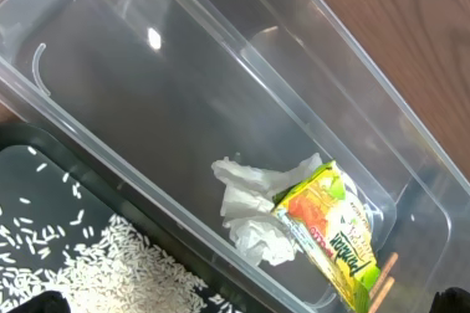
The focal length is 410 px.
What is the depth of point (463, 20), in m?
0.421
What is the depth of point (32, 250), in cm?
23.8
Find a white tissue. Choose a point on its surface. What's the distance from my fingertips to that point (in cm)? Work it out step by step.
Where the fingertips would meet: at (245, 311), depth ≈ 9.5 cm
White tissue: at (253, 184), depth ≈ 27.7 cm
Ahead = object depth - fingertip depth = 27.7 - 9.5 = 18.2 cm
Right of the fingertips ≈ 0.3 cm
Down from the fingertips ≈ -2.3 cm
Total distance = sqrt(ahead^2 + right^2 + down^2) = sqrt(18.2^2 + 0.3^2 + (-2.3)^2) = 18.3 cm
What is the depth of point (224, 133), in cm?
29.3
